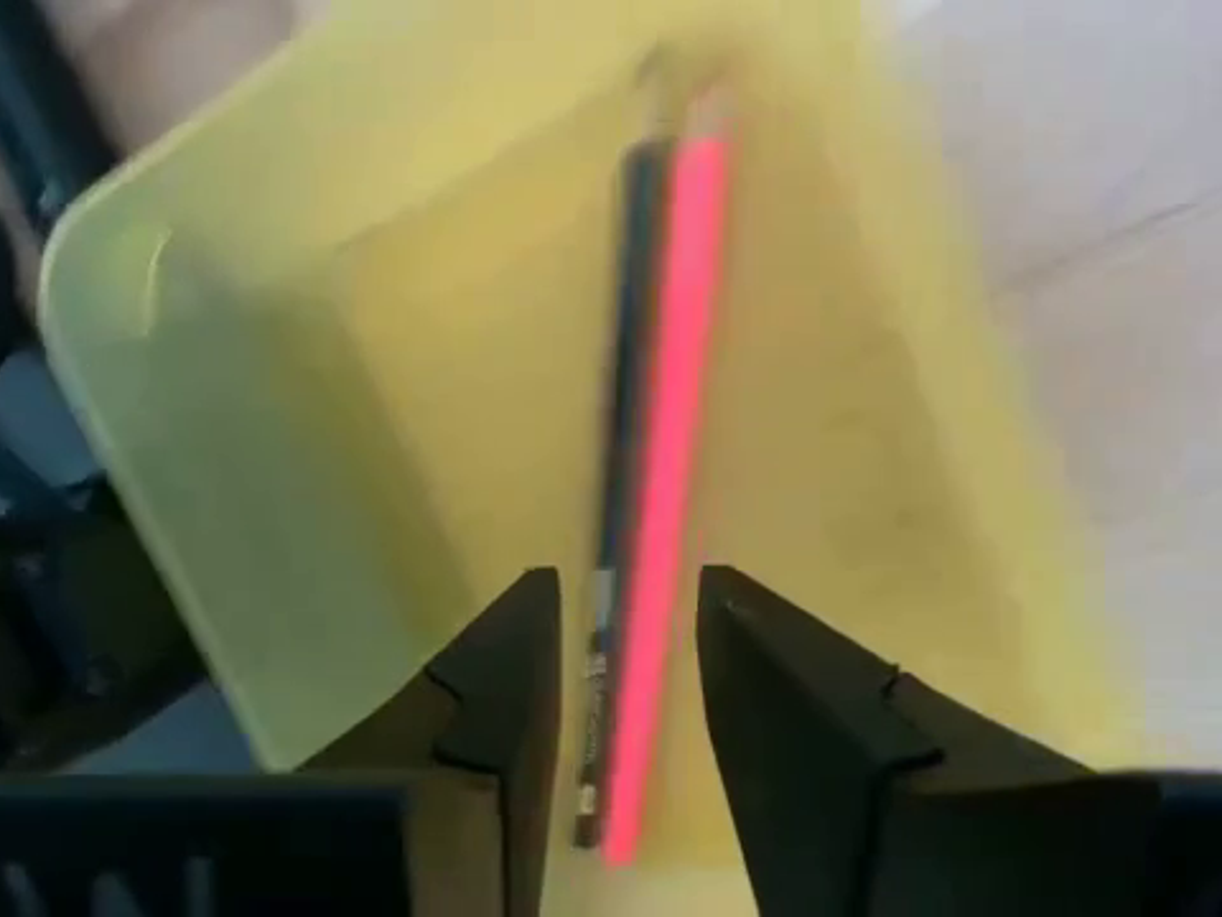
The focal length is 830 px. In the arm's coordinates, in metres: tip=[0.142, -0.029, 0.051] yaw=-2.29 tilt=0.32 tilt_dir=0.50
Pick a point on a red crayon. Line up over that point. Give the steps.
Red crayon: at (665, 462)
Where the gripper would land: (692, 480)
Offset right in the picture ≈ -0.005 m
Offset up in the picture ≈ 0.003 m
Picture right, in the arm's axes = (cos(yaw), sin(yaw)) = (cos(-2.29), sin(-2.29)) = (-0.659, -0.752)
Picture up, in the arm's axes = (-sin(yaw), cos(yaw)) = (0.752, -0.659)
Move = offset right × picture right + offset up × picture up = -0.005 × (-0.659, -0.752) + 0.003 × (0.752, -0.659) = (0.006, 0.002) m
Target = tip + move = (0.142, -0.029) + (0.006, 0.002) = (0.148, -0.027) m
Length of the move = √(0.006² + 0.002²) = 0.006 m
Lined up before the move (within 0.02 m)? 0.006 < 0.02, so yes
